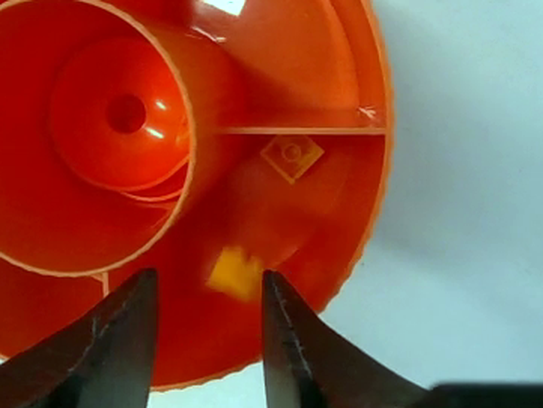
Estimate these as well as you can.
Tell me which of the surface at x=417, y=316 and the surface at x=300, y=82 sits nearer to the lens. surface at x=300, y=82
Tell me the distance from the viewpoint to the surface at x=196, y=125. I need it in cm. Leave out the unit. 12.3
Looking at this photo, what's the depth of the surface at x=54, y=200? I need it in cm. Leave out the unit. 16.5
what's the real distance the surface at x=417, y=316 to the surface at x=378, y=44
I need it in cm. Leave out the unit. 14.6
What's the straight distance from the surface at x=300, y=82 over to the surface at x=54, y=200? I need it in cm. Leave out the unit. 9.2
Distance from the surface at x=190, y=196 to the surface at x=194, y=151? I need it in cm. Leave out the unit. 1.2
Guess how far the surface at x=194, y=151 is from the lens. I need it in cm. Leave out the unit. 12.3
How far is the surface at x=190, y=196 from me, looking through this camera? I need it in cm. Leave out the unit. 13.0
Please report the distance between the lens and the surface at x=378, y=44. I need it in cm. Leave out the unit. 13.8
